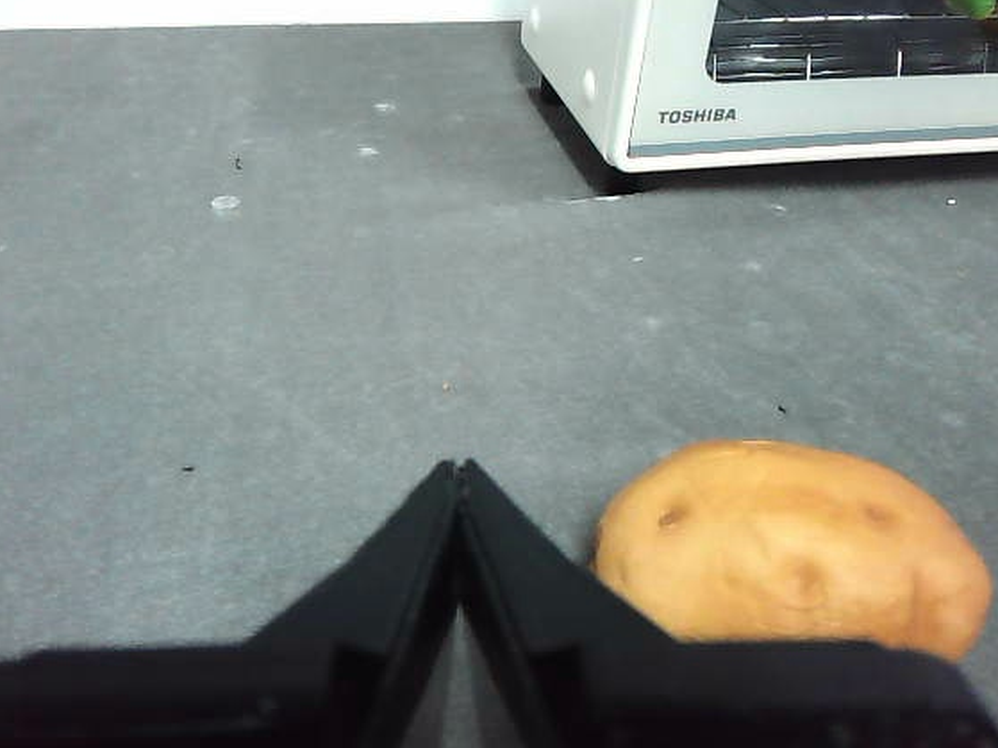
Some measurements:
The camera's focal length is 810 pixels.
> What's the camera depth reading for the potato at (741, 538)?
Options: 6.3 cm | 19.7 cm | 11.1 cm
19.7 cm
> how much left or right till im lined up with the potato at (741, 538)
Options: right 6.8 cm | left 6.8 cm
right 6.8 cm
